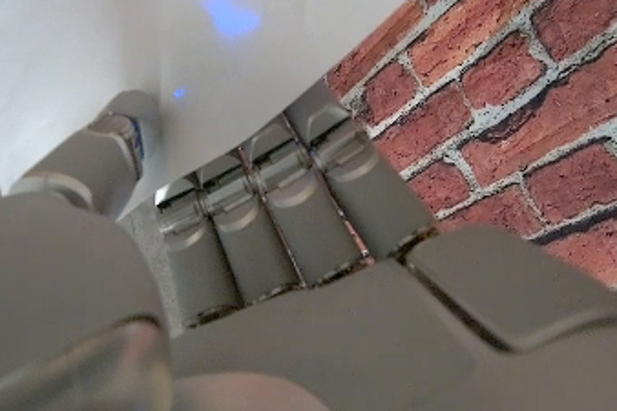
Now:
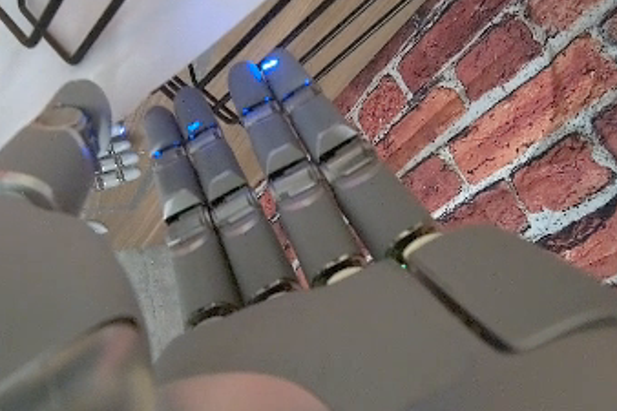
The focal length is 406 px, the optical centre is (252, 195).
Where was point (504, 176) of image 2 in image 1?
[454, 77]
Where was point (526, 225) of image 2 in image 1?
[470, 121]
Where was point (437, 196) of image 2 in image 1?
[395, 100]
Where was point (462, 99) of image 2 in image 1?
[421, 4]
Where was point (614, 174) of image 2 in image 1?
[545, 66]
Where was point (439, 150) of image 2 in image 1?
[398, 56]
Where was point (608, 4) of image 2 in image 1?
out of view
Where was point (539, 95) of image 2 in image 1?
out of view
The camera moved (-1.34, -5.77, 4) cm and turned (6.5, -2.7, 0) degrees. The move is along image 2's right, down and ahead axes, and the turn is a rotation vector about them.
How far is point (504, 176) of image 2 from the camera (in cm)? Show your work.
In image 1: (454, 77)
Lens distortion: small, but non-square pixels can throw off triangulation
Depth ≈ 46.7 cm
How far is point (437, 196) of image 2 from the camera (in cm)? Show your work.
In image 1: (395, 100)
Lens distortion: small, but non-square pixels can throw off triangulation
Depth ≈ 53.2 cm
